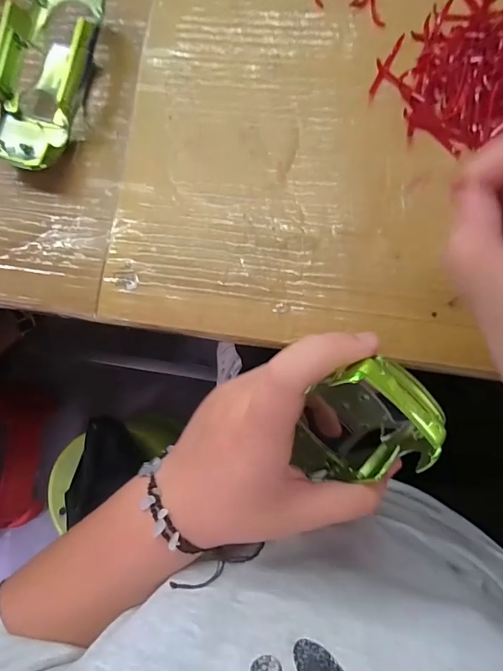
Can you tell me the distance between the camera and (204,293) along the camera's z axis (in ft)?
0.898

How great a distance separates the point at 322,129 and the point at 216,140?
6.8cm

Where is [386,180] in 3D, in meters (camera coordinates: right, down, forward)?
(0.083, -0.095, 0.284)

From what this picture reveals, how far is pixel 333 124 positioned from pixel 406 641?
0.309 meters

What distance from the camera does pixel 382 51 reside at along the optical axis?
0.968ft

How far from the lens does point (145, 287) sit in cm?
27.5

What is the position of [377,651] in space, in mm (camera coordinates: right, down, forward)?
(67, 170, 221)

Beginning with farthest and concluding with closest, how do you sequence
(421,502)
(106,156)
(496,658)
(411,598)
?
(421,502)
(106,156)
(411,598)
(496,658)

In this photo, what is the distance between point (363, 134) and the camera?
28.8cm

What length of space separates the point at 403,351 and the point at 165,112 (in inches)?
8.63

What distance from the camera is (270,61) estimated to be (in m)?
0.300

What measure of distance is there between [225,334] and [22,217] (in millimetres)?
161

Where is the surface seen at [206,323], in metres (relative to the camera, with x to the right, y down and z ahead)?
(-0.030, -0.007, 0.272)

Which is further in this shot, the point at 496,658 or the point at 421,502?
the point at 421,502

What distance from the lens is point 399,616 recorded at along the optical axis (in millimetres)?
241

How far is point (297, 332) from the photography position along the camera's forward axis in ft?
0.888

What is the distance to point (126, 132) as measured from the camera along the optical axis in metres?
0.297

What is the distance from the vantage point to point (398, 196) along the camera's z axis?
28.0cm

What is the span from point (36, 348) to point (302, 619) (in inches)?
33.88

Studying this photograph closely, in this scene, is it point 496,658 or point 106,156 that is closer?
point 496,658

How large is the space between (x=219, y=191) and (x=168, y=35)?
11.5 centimetres

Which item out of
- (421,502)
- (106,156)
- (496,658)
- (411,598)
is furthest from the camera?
(421,502)
